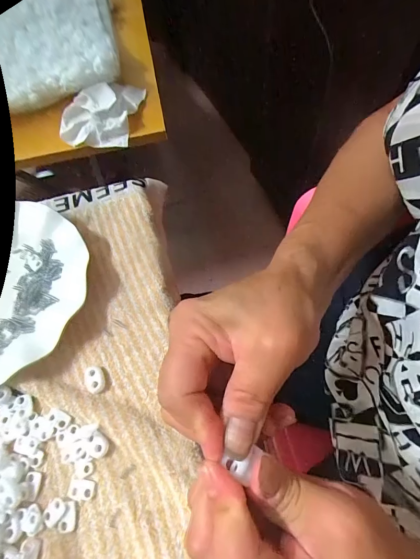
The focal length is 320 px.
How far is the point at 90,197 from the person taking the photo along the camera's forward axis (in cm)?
36.7

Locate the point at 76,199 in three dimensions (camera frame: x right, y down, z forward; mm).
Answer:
(-151, -90, 366)

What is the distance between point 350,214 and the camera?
8.72 inches

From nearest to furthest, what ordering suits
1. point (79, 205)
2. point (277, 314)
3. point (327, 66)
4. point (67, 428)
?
point (277, 314) < point (67, 428) < point (79, 205) < point (327, 66)

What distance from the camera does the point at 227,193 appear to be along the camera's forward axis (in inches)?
31.72

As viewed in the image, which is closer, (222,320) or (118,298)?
(222,320)

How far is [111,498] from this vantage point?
0.24 metres

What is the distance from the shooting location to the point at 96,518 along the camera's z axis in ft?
0.76

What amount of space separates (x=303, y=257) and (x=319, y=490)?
0.388 feet

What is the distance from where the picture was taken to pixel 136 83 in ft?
1.53

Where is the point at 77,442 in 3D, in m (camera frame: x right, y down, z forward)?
(-0.103, 0.126, 0.251)

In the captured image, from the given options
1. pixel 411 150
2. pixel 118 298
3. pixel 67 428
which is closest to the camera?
pixel 411 150

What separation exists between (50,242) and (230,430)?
0.26m

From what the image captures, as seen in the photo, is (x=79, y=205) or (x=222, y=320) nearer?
(x=222, y=320)

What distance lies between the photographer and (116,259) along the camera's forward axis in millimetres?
326

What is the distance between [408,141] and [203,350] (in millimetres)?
195

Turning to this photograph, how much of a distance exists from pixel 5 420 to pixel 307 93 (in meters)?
0.54

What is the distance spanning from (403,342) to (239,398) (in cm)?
10.9

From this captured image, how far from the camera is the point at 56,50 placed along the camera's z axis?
0.44m

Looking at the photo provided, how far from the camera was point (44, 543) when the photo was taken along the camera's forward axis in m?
0.23

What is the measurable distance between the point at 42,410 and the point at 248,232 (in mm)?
707

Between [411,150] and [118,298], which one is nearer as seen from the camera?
[411,150]

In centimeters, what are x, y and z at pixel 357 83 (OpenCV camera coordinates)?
(19.5, -26.1, 43.0)
